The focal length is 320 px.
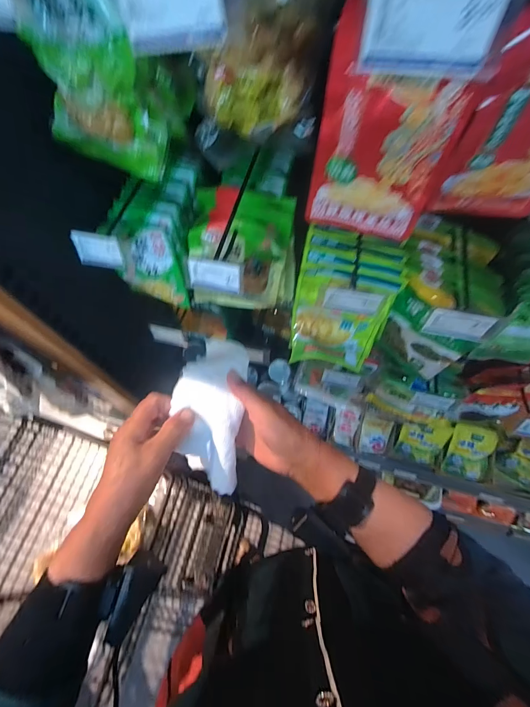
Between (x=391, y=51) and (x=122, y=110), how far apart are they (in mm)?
271

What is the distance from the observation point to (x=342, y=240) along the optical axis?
0.451 metres

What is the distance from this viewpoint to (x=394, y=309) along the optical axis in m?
0.504

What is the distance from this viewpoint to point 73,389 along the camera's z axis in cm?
62.7

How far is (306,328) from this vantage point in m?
0.520

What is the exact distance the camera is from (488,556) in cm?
32.1

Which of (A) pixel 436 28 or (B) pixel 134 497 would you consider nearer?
(A) pixel 436 28

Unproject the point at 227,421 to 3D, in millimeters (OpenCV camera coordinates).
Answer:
(-43, 76, 359)

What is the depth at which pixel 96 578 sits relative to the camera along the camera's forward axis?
0.290 metres

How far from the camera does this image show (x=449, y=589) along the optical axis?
0.970 ft

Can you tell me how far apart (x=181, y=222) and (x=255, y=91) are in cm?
22.9

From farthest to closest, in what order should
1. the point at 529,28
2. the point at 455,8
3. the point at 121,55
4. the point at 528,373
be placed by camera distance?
1. the point at 528,373
2. the point at 121,55
3. the point at 529,28
4. the point at 455,8

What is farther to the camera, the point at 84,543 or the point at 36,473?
the point at 36,473

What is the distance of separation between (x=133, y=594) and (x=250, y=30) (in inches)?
21.28

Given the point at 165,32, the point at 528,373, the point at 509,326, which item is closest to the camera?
the point at 165,32

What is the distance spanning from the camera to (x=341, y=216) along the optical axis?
34.5 centimetres

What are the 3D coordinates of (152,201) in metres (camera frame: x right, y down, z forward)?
(-0.174, -0.235, 0.493)

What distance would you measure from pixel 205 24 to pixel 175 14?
19 millimetres

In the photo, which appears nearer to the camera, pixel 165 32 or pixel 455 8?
pixel 455 8

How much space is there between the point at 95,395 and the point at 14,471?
0.894 ft

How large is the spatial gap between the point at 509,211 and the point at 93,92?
17.32 inches

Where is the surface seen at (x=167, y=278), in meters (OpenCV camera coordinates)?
(-0.161, -0.123, 0.524)

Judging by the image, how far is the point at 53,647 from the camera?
26.5 centimetres
